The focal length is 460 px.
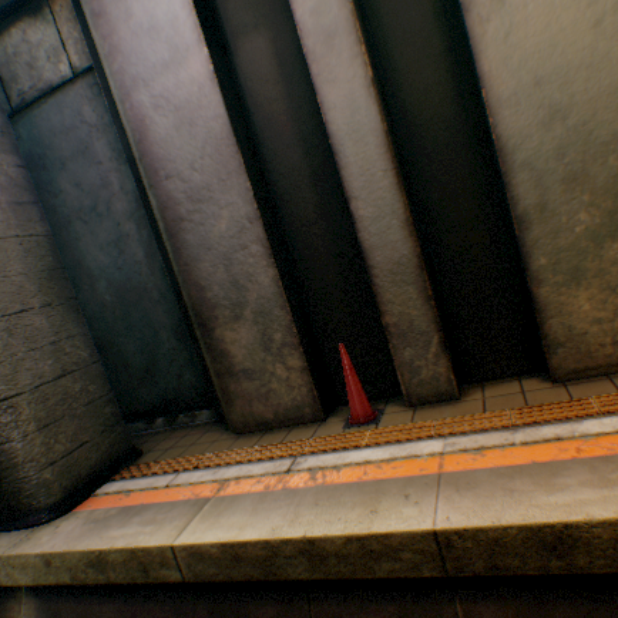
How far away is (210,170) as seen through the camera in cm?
478

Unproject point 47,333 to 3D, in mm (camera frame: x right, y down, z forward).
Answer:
(-2893, 280, 5032)

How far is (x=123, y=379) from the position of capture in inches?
270

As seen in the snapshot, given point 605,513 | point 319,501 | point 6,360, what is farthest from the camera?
point 6,360

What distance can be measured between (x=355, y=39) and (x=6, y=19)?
5.08 meters

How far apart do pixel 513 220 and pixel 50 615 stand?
544 cm

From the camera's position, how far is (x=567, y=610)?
8.35 feet

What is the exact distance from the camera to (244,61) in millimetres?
4798

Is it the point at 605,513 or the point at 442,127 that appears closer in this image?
the point at 605,513

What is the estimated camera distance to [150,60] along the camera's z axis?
15.5ft

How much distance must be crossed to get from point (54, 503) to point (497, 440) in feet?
14.3

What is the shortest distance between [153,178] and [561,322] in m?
4.34

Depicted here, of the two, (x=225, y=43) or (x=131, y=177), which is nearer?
(x=225, y=43)

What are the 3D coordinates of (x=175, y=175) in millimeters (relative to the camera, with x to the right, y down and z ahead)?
(-1428, -1420, 4917)

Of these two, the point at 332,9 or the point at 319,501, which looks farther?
the point at 332,9

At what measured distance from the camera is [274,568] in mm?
3180

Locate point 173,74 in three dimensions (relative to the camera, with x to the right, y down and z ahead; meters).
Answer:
(-1.38, -2.37, 4.69)

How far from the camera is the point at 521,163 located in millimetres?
3870

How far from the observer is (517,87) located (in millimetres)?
3770

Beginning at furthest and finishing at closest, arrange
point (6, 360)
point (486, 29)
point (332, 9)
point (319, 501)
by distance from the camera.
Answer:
point (6, 360), point (332, 9), point (486, 29), point (319, 501)

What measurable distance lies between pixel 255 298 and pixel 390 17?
2.97m

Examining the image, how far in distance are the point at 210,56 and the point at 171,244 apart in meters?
1.94

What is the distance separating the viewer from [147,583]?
3.73 meters
